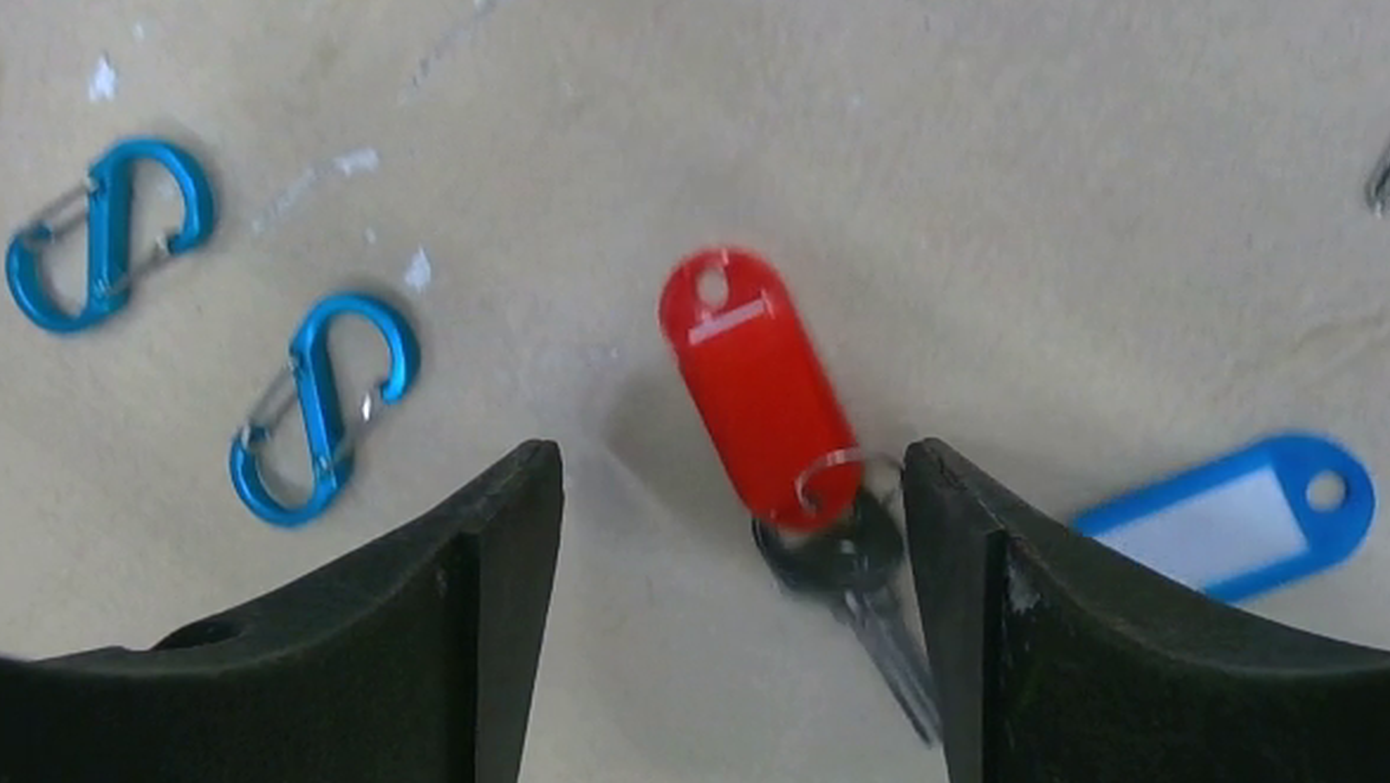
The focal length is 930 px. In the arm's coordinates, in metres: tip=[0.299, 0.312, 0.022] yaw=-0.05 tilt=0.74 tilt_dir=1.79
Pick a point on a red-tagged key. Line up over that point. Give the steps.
Red-tagged key: pixel (736, 334)
Where the gripper would land: (739, 449)
Gap right in the picture ~ 0.000 m
Gap up in the picture ~ 0.019 m
Picture right, in the arm's axes = (cos(yaw), sin(yaw)) = (cos(-0.05), sin(-0.05)) = (0.999, -0.050)
Picture up, in the arm's axes = (-sin(yaw), cos(yaw)) = (0.050, 0.999)
Move = gap right * picture right + gap up * picture up = 0.000 * (0.999, -0.050) + 0.019 * (0.050, 0.999) = (0.001, 0.019) m
New position = tip + move = (0.299, 0.312) + (0.001, 0.019) = (0.300, 0.331) m
Length of the move = sqrt(0.001**2 + 0.019**2) = 0.019 m
Lined up before moving (within 0.02 m)? 0.019 < 0.02, so yes
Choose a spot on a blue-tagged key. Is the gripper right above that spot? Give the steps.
Blue-tagged key: pixel (1272, 512)
Where the gripper would land: (739, 449)
Gap right in the picture ~ 0.083 m
Gap up in the picture ~ -0.005 m
Picture right, in the arm's axes = (cos(yaw), sin(yaw)) = (cos(-0.05), sin(-0.05)) = (0.999, -0.050)
Picture up, in the arm's axes = (-sin(yaw), cos(yaw)) = (0.050, 0.999)
Move = gap right * picture right + gap up * picture up = 0.083 * (0.999, -0.050) + (-0.005) * (0.050, 0.999) = (0.083, -0.009) m
New position = tip + move = (0.299, 0.312) + (0.083, -0.009) = (0.382, 0.303) m
Length of the move = sqrt(0.083**2 + (-0.009)**2) = 0.083 m
Lined up (within 0.02 m)? 0.083 >= 0.02, so no
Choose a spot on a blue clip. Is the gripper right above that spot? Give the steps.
Blue clip: pixel (306, 384)
Where the gripper would land: (739, 449)
Gap right in the picture ~ -0.080 m
Gap up in the picture ~ 0.008 m
Picture right, in the arm's axes = (cos(yaw), sin(yaw)) = (cos(-0.05), sin(-0.05)) = (0.999, -0.050)
Picture up, in the arm's axes = (-sin(yaw), cos(yaw)) = (0.050, 0.999)
Move = gap right * picture right + gap up * picture up = -0.080 * (0.999, -0.050) + 0.008 * (0.050, 0.999) = (-0.080, 0.012) m
New position = tip + move = (0.299, 0.312) + (-0.080, 0.012) = (0.219, 0.324) m
Length of the move = sqrt((-0.080)**2 + 0.012**2) = 0.081 m
Lined up (within 0.02 m)? 0.081 >= 0.02, so no
